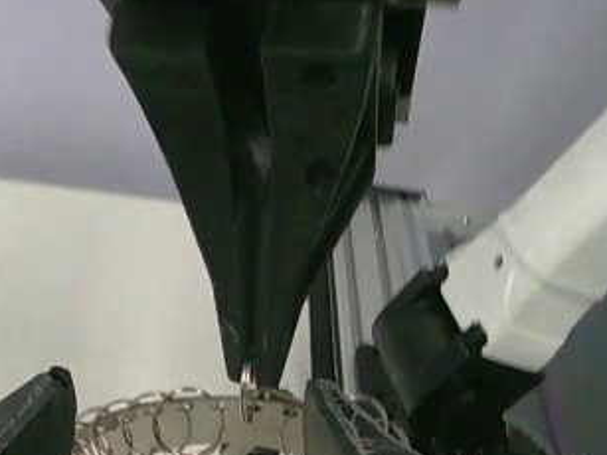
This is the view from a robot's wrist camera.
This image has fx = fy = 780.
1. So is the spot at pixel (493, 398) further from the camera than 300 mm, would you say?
Yes
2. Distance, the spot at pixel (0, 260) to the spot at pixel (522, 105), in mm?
461 mm
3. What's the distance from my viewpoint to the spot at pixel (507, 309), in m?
0.405 m
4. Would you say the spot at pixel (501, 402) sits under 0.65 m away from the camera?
Yes
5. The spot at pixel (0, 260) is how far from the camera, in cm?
59.4 cm
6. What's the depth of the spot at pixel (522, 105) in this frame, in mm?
711 mm
